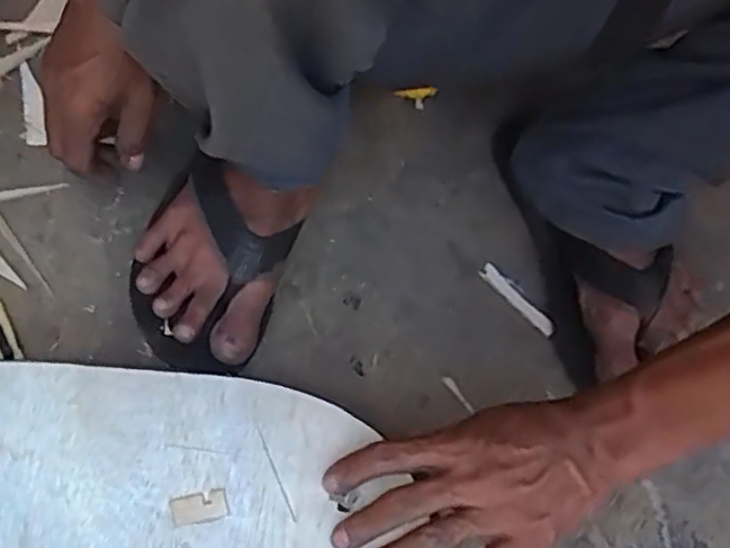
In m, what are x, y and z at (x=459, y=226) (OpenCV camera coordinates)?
(0.073, -0.037, 0.638)

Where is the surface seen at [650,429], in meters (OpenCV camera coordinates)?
(0.148, 0.086, 0.418)

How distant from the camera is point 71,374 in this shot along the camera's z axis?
45.6 cm

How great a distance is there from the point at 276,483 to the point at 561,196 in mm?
312

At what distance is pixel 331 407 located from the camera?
47.4 centimetres

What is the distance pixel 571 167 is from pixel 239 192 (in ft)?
0.809

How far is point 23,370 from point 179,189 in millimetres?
200

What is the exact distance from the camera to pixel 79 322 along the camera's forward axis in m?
0.524

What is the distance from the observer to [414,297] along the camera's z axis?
60.6 cm

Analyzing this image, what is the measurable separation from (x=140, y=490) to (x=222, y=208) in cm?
21.6

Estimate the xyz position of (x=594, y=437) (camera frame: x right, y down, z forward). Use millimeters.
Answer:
(125, 94, 432)

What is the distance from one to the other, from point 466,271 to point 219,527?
0.982 feet

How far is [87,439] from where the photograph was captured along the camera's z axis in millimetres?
448

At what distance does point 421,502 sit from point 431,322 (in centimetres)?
20.6

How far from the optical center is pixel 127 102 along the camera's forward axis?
19.25 inches

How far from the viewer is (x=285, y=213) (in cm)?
53.9

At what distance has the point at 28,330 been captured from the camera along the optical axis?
50.9 centimetres

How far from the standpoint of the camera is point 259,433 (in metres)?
0.468
